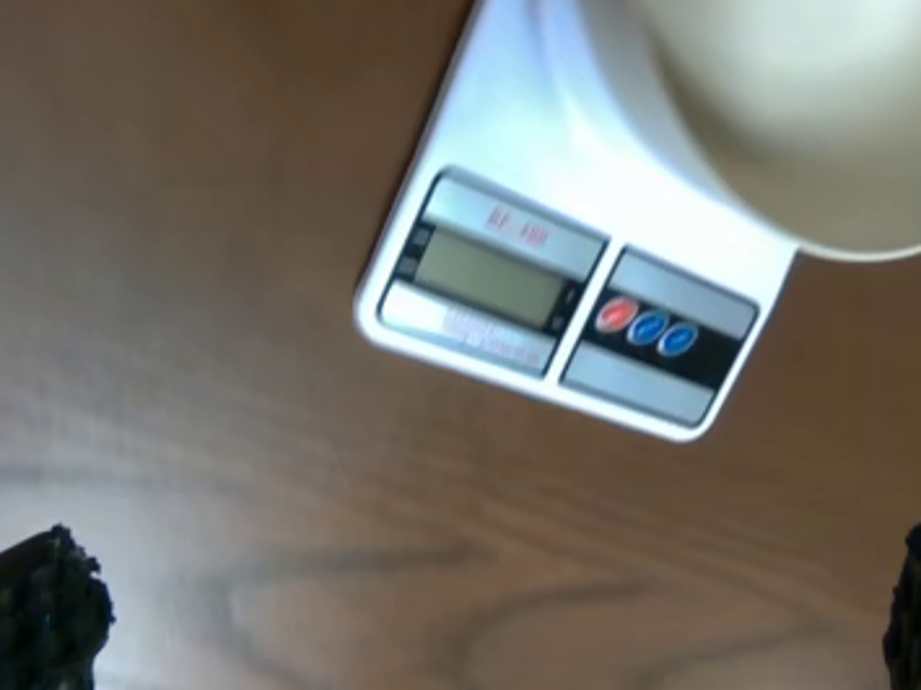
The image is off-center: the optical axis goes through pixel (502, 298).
- Using the camera axes x forward, y right, z up, what are the x, y, z coordinates of the display in cm?
= (28.6, -0.7, 0.6)
